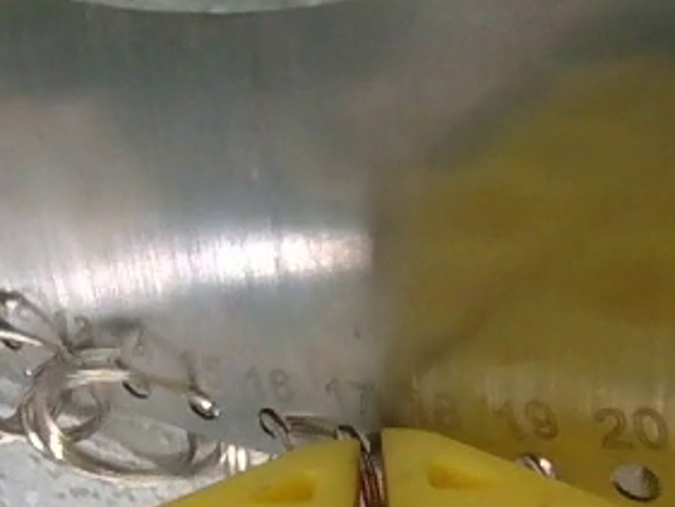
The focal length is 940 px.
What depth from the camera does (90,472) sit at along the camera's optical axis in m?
0.132

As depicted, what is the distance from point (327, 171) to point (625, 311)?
0.031 meters

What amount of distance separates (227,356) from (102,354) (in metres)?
0.020

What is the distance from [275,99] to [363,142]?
0.010 metres

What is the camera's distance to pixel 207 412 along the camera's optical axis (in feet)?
0.382

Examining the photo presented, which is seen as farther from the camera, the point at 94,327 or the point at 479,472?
the point at 94,327

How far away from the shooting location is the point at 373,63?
0.084 m

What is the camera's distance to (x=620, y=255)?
8.2cm

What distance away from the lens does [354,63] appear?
85 millimetres

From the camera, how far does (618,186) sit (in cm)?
7.9

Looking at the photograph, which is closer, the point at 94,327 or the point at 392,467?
the point at 392,467

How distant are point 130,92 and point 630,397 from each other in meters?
0.059

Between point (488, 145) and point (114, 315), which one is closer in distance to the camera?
point (488, 145)

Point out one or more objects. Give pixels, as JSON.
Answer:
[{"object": "keyring", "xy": [371, 500]}]

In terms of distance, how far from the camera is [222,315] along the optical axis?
108 mm

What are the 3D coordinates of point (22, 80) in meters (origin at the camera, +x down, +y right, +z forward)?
(-0.020, -0.036, 0.105)

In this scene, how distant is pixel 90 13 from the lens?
9.7 centimetres

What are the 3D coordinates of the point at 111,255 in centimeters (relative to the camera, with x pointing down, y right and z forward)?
(0.0, -2.6, 11.2)
